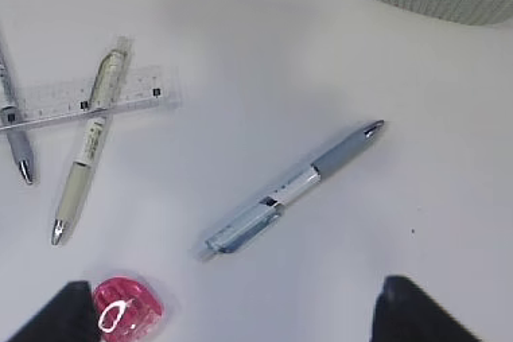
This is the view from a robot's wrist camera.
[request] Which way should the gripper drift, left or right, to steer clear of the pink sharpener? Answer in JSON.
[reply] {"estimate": "right"}
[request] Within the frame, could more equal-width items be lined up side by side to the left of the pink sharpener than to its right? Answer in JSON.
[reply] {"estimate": "no"}
